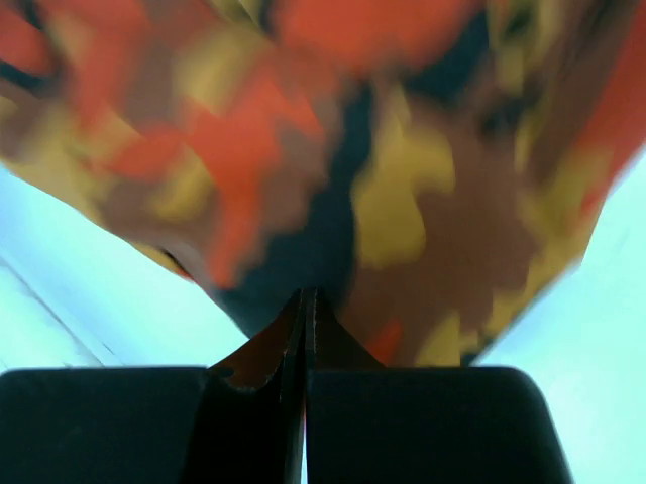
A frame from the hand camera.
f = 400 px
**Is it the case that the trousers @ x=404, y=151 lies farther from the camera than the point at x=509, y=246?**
Yes

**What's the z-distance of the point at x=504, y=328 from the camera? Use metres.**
0.143 metres

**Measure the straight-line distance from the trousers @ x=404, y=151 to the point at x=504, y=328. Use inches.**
3.0 inches

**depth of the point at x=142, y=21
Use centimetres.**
19.0 centimetres

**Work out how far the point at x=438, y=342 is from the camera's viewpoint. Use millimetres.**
152 millimetres

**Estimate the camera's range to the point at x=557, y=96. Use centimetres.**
12.4 centimetres

